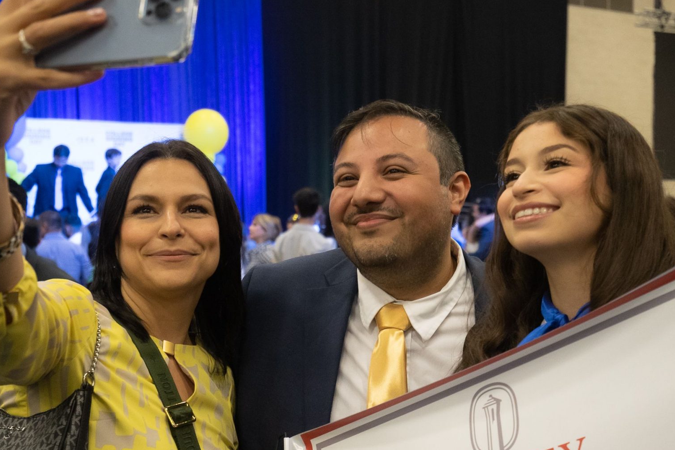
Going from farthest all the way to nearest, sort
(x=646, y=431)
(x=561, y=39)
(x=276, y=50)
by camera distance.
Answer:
(x=561, y=39) > (x=276, y=50) > (x=646, y=431)

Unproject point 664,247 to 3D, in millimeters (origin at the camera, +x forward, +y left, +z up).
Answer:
(1317, -555, -38)

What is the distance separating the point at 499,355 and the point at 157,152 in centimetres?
89

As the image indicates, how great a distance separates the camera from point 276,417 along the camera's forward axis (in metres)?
1.68

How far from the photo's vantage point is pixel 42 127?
381 inches

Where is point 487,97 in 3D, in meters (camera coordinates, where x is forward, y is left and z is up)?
(12.79, -2.42, 2.04)

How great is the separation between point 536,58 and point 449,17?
1.79 m

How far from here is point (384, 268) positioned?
1.81m

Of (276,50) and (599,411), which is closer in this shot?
(599,411)

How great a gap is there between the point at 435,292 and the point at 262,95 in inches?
384

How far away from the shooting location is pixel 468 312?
1859 mm

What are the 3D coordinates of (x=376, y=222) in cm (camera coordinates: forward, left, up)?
(183, -9, 0)

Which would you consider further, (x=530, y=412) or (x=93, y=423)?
(x=93, y=423)

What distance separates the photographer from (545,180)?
134 centimetres

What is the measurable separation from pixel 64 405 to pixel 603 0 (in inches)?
576

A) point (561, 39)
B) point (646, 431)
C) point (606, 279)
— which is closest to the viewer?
point (646, 431)

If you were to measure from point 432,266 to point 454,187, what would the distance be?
28cm

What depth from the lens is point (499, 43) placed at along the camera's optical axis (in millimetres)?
12815

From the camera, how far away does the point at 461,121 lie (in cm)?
1267

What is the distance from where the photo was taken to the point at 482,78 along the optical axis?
12.8m

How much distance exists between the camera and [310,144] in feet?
37.3

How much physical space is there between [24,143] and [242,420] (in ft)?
28.2
